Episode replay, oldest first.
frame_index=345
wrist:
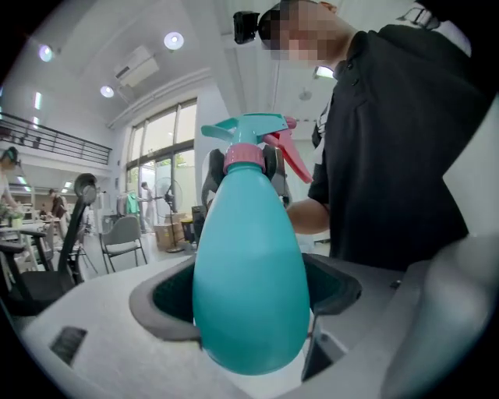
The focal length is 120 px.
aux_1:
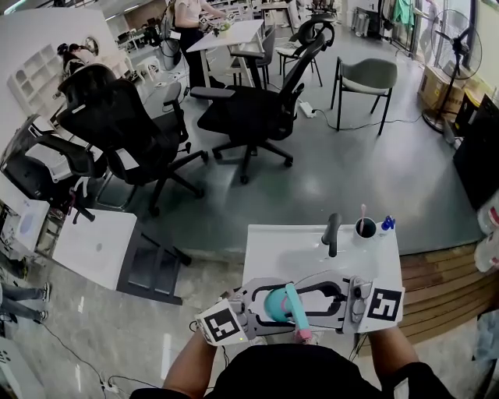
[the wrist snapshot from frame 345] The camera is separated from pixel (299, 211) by 0.30 metres.
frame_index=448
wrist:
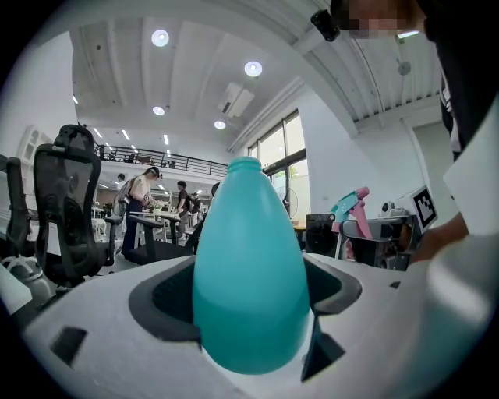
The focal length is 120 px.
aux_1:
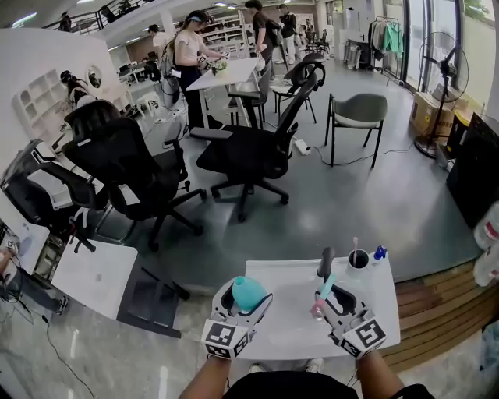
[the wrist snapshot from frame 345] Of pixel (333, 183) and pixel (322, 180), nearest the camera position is pixel (333, 183).
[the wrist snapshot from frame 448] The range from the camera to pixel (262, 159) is 4.71 metres.
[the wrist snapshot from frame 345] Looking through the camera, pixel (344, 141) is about 0.18 metres away.
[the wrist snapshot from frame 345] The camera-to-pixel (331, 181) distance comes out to 0.23 metres.
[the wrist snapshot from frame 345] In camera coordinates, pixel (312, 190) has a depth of 0.34 metres.
